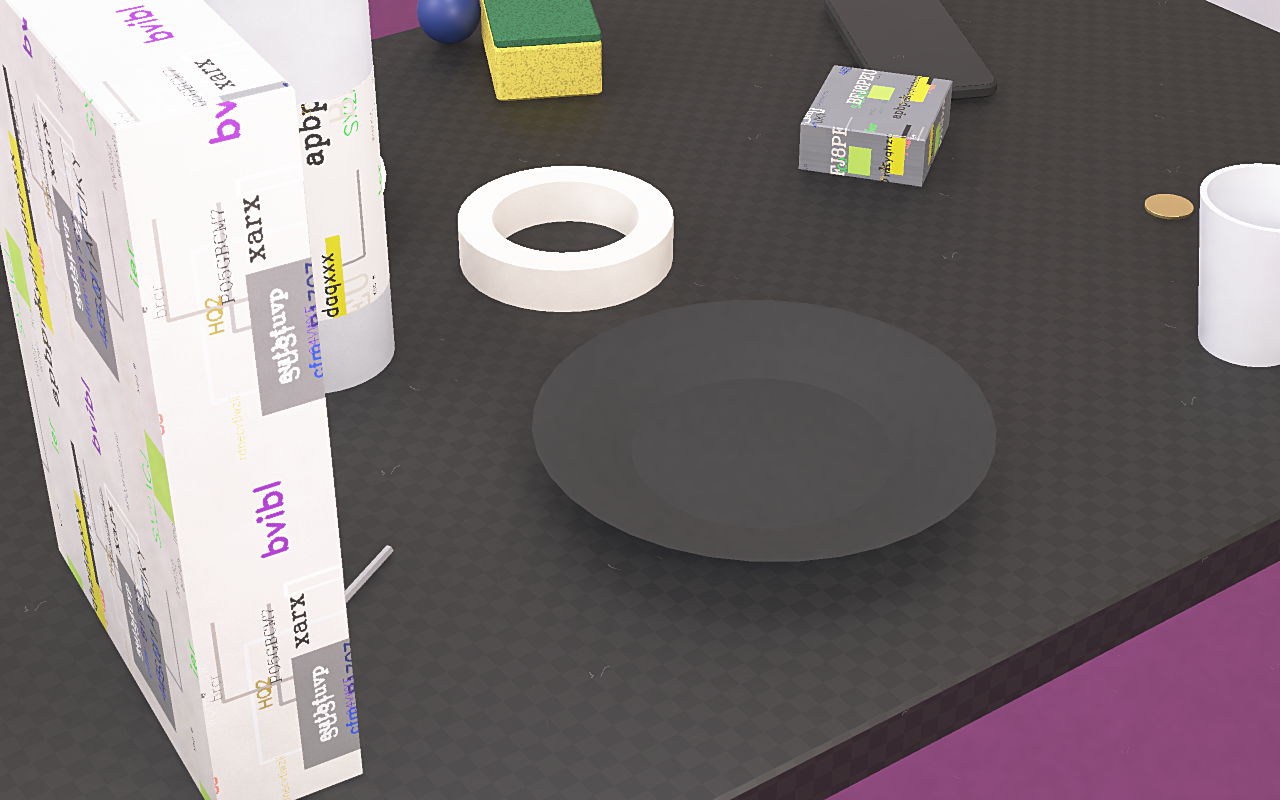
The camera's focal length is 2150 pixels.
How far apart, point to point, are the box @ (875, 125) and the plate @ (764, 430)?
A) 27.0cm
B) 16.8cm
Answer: A)
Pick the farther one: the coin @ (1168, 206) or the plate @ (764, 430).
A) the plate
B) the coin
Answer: B)
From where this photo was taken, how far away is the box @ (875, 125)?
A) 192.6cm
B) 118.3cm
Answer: B)
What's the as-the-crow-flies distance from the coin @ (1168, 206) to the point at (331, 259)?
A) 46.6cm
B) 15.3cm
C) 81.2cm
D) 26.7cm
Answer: A)
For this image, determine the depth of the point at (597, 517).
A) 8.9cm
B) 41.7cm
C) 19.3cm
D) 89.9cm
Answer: D)
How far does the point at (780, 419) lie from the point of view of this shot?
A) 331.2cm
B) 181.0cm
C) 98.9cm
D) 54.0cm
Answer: C)
